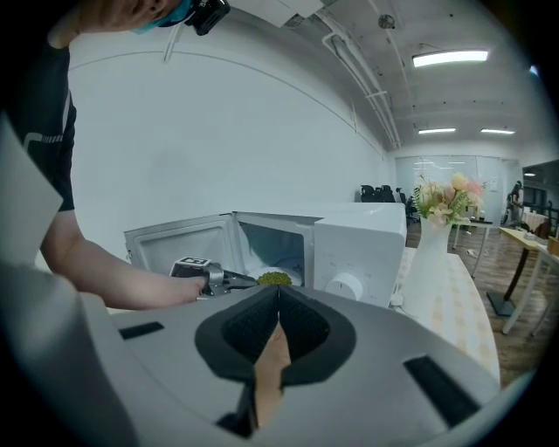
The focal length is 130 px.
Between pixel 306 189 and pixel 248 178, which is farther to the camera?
pixel 306 189

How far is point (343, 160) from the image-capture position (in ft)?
5.263

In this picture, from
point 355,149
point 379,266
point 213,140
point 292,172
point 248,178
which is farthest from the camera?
point 355,149

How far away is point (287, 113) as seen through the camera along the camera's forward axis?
3.133 feet

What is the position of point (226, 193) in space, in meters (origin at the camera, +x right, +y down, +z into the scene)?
(-0.316, -0.165, 0.734)

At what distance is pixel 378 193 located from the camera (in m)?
2.536

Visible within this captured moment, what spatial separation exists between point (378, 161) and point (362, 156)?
1.385 metres

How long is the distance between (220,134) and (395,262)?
91.1cm

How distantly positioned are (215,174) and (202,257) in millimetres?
499

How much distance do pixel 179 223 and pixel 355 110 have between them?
122.80 inches

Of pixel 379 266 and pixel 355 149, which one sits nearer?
pixel 379 266

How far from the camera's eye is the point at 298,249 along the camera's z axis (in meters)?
0.613

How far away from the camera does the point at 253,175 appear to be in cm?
83.6

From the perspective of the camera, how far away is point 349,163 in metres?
1.725

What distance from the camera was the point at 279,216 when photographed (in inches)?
9.81

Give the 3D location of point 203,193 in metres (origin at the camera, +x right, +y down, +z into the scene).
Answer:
(-0.418, -0.152, 0.646)

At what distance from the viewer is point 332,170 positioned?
142.6 centimetres

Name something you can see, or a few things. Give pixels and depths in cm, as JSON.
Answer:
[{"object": "food", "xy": [275, 279], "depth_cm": 35.2}, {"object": "control panel", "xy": [355, 257], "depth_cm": 12.0}]
